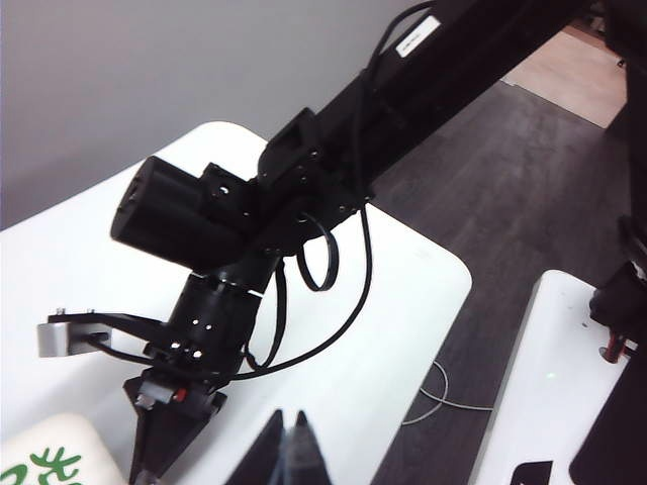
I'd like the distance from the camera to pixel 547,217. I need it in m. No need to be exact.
2.05 meters
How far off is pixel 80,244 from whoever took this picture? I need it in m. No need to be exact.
0.50 meters
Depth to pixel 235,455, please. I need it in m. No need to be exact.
0.38 meters
